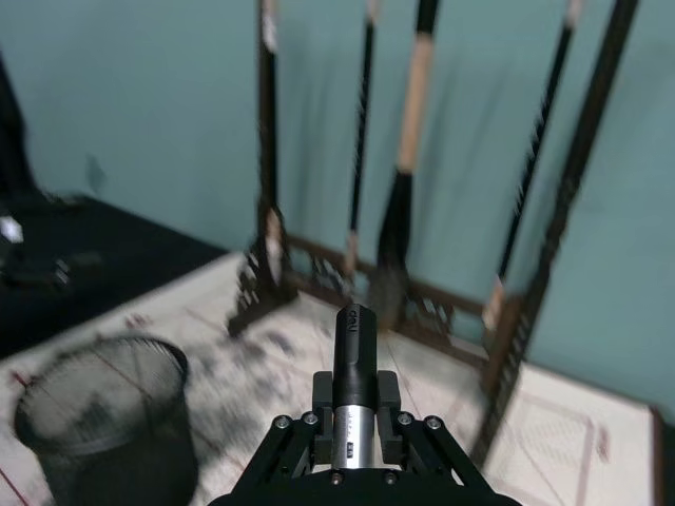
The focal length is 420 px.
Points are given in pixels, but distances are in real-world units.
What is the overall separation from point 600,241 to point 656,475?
0.644 ft

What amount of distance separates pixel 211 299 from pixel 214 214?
0.182 metres

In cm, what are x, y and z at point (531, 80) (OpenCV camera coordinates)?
(16.6, -15.1, 35.5)

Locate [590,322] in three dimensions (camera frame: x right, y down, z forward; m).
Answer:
(0.251, 0.068, 0.411)

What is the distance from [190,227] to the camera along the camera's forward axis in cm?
67.0

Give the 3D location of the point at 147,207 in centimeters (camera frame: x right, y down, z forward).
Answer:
(-33.0, -8.2, 71.1)

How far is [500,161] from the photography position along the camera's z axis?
1.295 ft

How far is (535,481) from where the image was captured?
12.78 inches

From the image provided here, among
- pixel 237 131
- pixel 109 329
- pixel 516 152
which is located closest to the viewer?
pixel 516 152

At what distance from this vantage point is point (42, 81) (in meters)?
0.706

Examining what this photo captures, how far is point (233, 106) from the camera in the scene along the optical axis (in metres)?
0.517

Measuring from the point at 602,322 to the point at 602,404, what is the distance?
0.255 feet

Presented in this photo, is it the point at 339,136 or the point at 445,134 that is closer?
the point at 445,134

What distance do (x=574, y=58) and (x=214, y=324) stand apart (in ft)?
1.384

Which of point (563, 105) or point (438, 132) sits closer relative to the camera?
point (563, 105)

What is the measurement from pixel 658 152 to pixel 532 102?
10.6 centimetres

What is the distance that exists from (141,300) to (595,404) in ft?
1.600

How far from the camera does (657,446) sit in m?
0.356

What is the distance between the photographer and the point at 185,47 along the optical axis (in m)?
0.518

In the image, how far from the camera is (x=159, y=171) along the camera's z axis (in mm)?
651

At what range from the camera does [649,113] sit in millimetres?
321

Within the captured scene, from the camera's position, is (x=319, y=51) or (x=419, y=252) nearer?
(x=319, y=51)

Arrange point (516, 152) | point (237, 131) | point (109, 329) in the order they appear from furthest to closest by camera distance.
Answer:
point (237, 131) → point (109, 329) → point (516, 152)
